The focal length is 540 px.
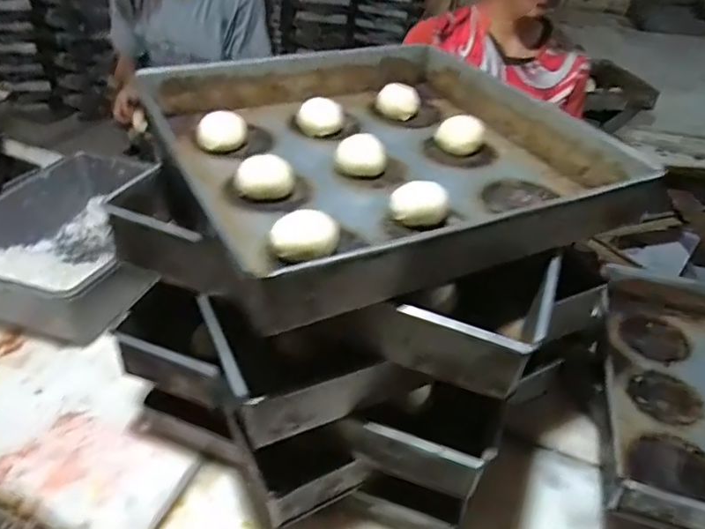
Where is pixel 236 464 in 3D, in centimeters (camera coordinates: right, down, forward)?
(-14.9, 25.7, 69.7)

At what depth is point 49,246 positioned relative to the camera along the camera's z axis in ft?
3.387

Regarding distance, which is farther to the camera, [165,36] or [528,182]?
[165,36]

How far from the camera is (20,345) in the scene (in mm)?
849

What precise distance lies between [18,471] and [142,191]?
40.7 centimetres

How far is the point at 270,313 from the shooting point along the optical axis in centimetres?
37.6

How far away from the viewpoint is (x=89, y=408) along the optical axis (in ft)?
2.473

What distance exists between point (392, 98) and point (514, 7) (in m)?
0.502

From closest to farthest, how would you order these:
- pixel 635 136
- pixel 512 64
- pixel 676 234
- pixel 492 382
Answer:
pixel 492 382
pixel 512 64
pixel 635 136
pixel 676 234

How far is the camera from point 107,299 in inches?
32.97

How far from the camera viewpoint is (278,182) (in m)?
0.522

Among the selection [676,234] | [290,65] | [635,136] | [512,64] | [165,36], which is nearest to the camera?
[290,65]

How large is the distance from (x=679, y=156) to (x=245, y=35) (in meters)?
1.329

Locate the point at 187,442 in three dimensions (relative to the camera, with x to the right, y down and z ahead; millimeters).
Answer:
(-220, 236, 721)

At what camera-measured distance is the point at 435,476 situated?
20.07 inches

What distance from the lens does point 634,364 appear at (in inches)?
30.42

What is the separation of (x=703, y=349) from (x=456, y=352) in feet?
1.823

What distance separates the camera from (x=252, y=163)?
1.731ft

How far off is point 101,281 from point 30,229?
1.147ft

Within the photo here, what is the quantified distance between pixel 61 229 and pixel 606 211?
3.313 ft

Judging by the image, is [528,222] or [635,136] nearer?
[528,222]

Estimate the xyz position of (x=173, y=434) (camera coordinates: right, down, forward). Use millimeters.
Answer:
(-241, 227, 727)

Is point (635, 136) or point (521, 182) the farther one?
point (635, 136)
